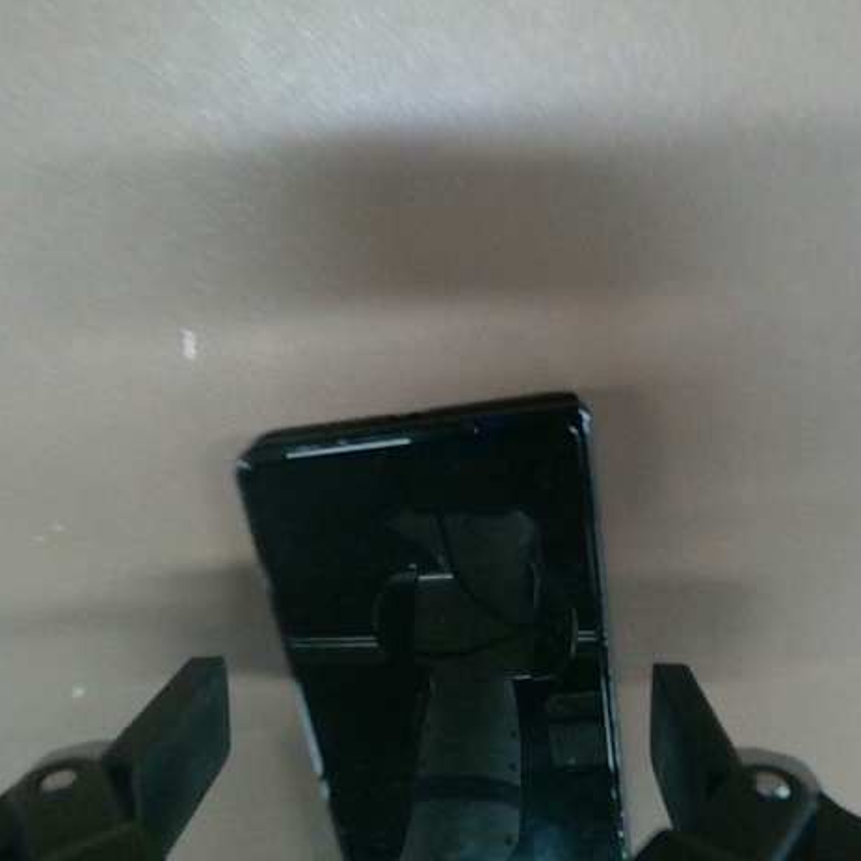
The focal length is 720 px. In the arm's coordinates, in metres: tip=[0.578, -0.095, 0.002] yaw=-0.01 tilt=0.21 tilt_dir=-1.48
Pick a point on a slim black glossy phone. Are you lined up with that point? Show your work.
Slim black glossy phone: pixel (434, 638)
Where the gripper would land: (446, 679)
Offset right in the image: about -0.002 m
Offset up in the image: about 0.014 m
Image right, in the arm's axes = (cos(yaw), sin(yaw)) = (cos(-0.01), sin(-0.01)) = (1.000, -0.010)
Image up, in the arm's axes = (-sin(yaw), cos(yaw)) = (0.010, 1.000)
Move = offset right * image right + offset up * image up = -0.002 * (1.000, -0.010) + 0.014 * (0.010, 1.000) = (-0.002, 0.014) m
New position = tip + move = (0.578, -0.095) + (-0.002, 0.014) = (0.576, -0.081) m
Distance to move = sqrt((-0.002)^2 + 0.014^2) = 0.014 m
Lined up (within 0.02 m)? 0.014 < 0.02, so yes
